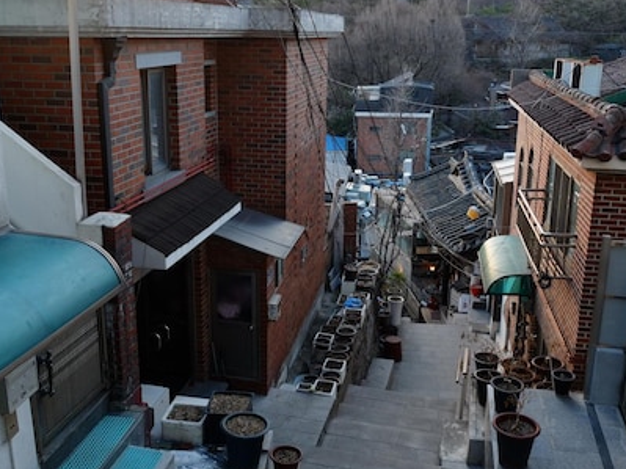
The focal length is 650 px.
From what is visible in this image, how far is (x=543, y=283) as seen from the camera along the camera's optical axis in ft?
36.6

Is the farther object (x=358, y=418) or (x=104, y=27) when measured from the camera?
(x=358, y=418)

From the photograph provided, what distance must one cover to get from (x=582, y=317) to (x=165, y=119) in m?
6.30

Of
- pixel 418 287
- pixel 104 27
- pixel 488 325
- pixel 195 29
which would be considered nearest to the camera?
pixel 104 27

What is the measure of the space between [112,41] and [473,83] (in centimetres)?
4491

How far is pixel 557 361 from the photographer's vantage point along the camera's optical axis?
9946 mm

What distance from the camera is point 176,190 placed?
8143mm

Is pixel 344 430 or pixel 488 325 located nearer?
pixel 344 430

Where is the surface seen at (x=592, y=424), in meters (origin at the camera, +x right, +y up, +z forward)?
(3.66, -2.48, 8.68)

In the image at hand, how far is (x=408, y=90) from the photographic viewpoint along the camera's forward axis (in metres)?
41.0

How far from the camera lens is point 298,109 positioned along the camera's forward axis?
10948 millimetres

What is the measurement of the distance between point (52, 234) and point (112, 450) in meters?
2.09

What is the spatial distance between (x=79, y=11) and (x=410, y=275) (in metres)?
21.7

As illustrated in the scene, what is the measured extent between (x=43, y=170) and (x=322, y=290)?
10.4 metres

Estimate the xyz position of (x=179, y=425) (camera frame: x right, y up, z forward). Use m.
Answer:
(-1.49, -2.12, 7.29)

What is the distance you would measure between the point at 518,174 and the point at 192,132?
1050 cm

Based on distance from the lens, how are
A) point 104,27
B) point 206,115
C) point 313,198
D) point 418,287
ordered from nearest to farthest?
point 104,27, point 206,115, point 313,198, point 418,287

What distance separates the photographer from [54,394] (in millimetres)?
5661

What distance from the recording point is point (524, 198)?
1372 cm

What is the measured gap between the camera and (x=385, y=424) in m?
10.9

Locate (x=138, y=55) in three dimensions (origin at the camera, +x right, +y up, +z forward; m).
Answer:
(-1.90, 1.95, 6.93)

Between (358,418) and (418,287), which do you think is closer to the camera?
(358,418)

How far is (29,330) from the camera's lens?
3.84 m
